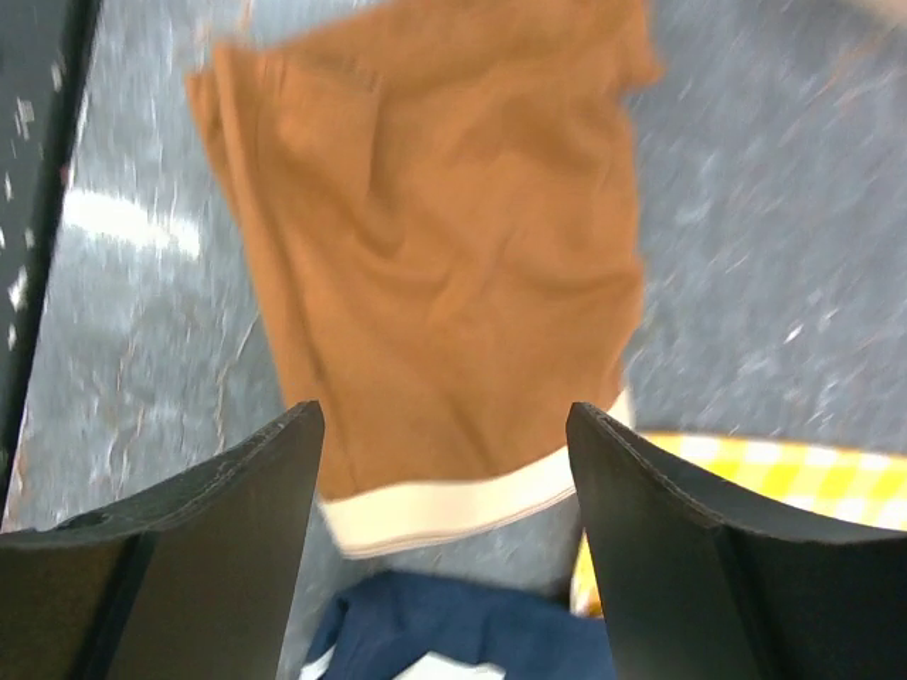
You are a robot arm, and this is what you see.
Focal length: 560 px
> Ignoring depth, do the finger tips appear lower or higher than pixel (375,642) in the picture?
Higher
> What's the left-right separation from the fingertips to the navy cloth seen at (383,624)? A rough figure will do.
Left: 30 mm
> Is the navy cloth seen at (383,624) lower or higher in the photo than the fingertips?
Lower
